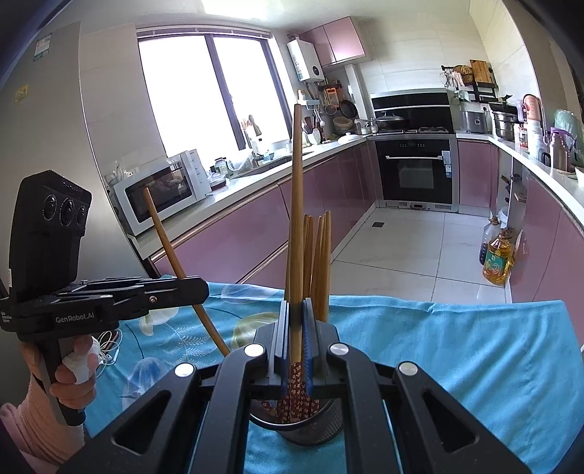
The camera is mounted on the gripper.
Estimate how far the point at <314, 426> lies from the point at <448, 161> in the physical scene.

2.22 m

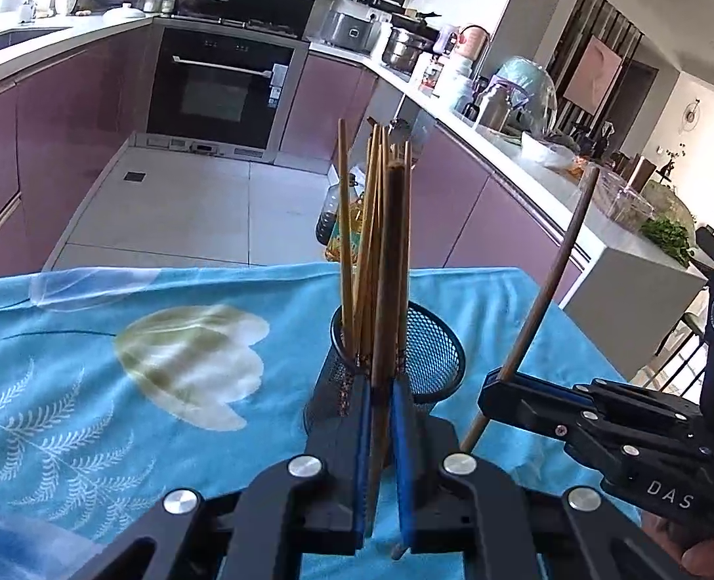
Estimate how far the point at <452, 188> lies from the point at <505, 409> in the physical scene.

1.10 m

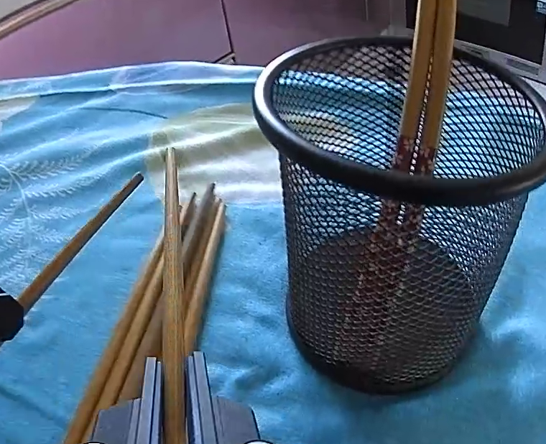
Estimate how far the point at <246, 26> lies from the point at <465, 388> in the physical scene.

1.22 m

